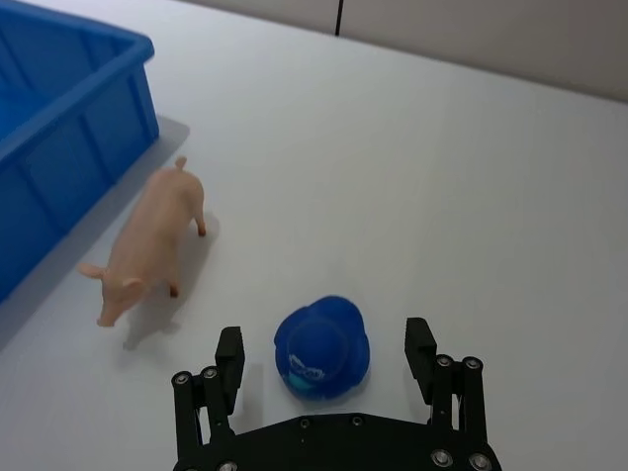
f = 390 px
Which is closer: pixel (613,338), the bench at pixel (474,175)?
pixel (613,338)
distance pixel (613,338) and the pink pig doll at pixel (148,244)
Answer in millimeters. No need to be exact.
260
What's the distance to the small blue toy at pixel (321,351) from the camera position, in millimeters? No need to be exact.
167
